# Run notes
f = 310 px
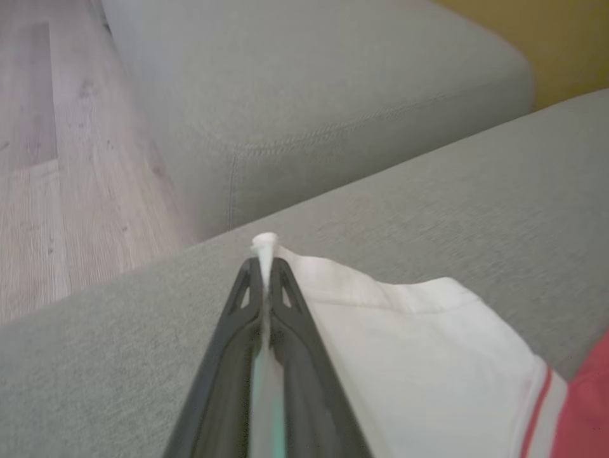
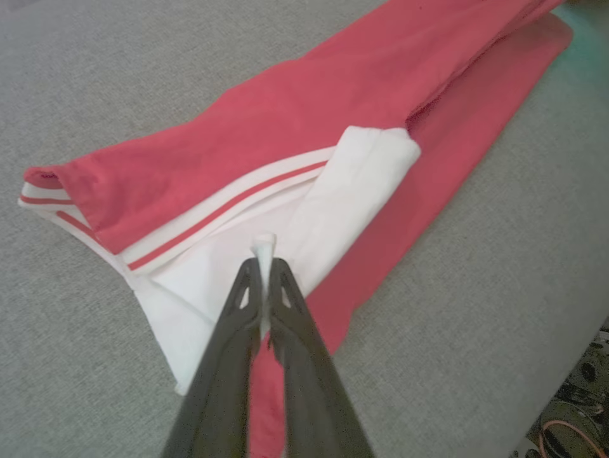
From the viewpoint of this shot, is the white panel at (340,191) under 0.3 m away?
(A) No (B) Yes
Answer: B
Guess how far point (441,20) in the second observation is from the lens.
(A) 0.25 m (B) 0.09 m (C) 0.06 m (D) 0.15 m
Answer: A
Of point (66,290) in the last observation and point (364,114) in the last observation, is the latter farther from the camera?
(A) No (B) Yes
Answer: B
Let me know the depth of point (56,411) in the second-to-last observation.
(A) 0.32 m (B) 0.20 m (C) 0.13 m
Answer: C
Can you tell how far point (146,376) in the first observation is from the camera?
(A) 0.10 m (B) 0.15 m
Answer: B
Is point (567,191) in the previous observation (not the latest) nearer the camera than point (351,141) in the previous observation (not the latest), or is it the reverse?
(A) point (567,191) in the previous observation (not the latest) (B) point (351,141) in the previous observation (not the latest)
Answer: A
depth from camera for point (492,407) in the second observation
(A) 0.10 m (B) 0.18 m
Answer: B
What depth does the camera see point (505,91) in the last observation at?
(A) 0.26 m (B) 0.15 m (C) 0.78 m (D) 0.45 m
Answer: A
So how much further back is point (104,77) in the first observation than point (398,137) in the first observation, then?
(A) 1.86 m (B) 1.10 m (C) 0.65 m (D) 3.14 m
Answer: C
